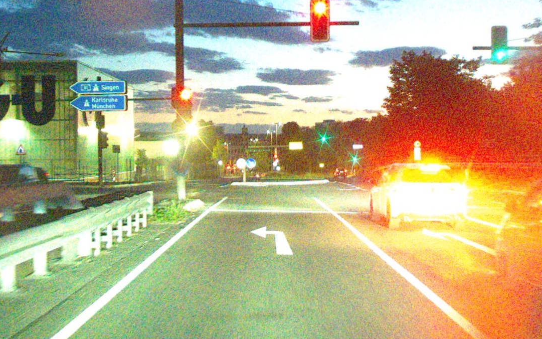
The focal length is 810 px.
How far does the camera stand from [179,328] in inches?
288

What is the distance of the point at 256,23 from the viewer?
27.1 meters

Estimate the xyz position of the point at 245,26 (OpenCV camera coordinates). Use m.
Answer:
(-0.86, -4.57, 27.08)

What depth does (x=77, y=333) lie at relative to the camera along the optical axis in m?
7.11

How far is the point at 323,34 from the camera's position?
87.6ft

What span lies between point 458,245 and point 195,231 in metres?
5.52

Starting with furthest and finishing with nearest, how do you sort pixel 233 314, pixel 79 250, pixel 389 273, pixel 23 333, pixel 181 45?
1. pixel 181 45
2. pixel 79 250
3. pixel 389 273
4. pixel 233 314
5. pixel 23 333

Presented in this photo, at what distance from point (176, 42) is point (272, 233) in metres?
12.0

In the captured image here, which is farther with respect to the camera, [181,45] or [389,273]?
[181,45]

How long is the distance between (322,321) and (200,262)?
4520 millimetres

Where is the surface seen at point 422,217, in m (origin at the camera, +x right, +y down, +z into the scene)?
(3.34, 1.02, 17.81)

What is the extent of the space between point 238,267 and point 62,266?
254cm

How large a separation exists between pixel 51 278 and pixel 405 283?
4.44 metres

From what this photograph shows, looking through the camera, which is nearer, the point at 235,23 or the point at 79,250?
the point at 79,250

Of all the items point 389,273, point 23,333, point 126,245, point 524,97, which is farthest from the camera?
point 524,97

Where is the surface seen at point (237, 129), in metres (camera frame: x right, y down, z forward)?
(-2.22, -2.52, 53.57)

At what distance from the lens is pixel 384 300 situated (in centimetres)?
889

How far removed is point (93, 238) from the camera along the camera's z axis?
12.5m

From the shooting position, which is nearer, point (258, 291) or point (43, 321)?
point (43, 321)

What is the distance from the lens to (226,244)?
14.5m

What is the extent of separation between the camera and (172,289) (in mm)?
9542

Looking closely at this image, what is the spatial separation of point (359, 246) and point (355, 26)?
14296 mm

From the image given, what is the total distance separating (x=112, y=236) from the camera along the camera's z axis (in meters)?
13.7
